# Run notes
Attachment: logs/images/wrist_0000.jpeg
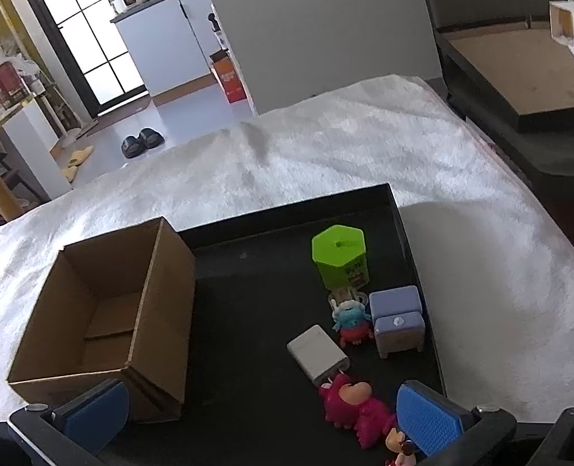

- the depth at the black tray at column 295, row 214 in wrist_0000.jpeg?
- 47.5 centimeters
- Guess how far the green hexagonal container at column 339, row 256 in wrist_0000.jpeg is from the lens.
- 36.8 centimeters
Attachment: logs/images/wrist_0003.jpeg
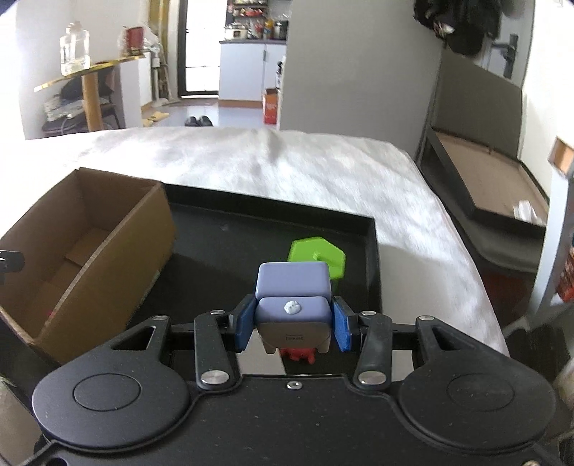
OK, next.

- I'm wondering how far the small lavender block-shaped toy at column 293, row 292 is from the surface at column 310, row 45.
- 143.9 centimeters
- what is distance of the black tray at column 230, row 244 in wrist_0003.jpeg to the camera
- 30.1 centimeters
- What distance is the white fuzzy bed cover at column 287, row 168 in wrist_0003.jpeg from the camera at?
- 47.9 centimeters
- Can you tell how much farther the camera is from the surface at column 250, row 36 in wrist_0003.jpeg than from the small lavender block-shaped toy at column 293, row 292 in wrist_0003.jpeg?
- 185.6 centimeters
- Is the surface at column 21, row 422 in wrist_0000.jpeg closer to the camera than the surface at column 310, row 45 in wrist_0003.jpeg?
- yep
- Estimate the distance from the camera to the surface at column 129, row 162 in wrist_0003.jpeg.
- 47.6 centimeters
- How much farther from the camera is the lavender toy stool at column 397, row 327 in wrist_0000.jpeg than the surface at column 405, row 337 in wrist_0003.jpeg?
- 22.1 centimeters
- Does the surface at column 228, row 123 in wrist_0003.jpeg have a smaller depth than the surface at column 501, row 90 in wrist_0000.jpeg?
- nope
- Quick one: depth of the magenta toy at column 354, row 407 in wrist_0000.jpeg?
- 27.6 centimeters
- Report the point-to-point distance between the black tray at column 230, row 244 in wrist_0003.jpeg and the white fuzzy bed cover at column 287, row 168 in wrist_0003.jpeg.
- 22.9 centimeters
